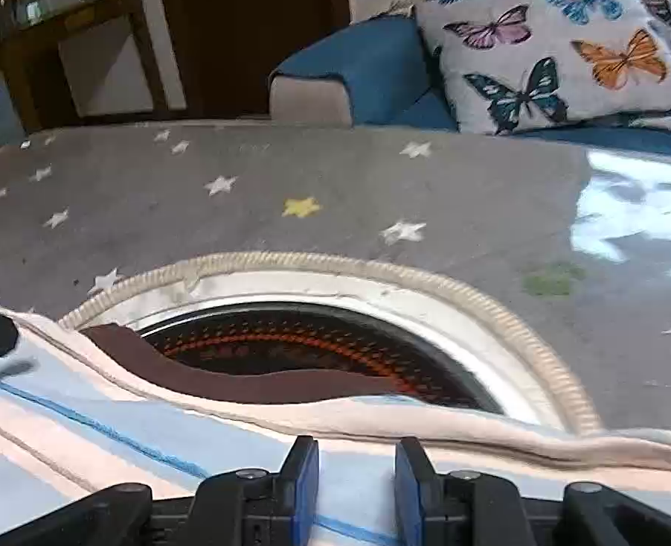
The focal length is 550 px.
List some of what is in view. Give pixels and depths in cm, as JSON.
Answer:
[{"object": "garment", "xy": [95, 433], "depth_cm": 21.1}]

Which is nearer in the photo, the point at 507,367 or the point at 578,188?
the point at 507,367

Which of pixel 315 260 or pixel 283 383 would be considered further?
pixel 315 260

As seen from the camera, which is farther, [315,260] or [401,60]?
[401,60]

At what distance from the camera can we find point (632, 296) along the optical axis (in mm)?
236

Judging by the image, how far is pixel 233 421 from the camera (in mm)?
211

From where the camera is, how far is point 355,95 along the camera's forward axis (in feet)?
3.72

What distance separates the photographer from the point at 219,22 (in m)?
2.24

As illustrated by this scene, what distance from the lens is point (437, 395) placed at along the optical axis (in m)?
0.21

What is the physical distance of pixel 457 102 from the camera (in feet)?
4.08

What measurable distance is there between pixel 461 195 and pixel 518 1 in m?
1.17

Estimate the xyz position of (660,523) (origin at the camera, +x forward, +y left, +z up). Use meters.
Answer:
(0.068, -0.050, -0.037)

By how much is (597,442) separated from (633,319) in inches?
3.91

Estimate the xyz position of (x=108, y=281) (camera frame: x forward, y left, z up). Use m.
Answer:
(0.312, 0.136, -0.004)

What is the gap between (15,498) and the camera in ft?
0.61

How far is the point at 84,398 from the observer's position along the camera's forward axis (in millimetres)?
228

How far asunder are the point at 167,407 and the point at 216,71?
242.2cm

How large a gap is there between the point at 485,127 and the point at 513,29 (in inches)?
10.93
